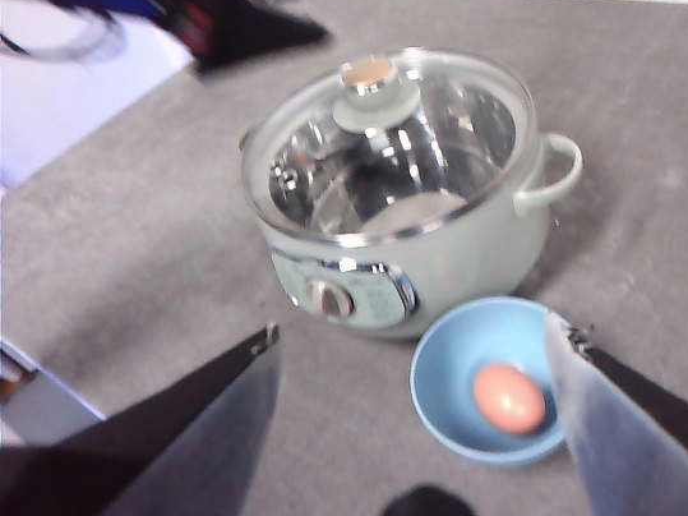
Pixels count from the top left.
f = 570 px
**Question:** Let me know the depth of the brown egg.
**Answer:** 0.391m.

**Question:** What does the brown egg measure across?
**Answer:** 0.053m.

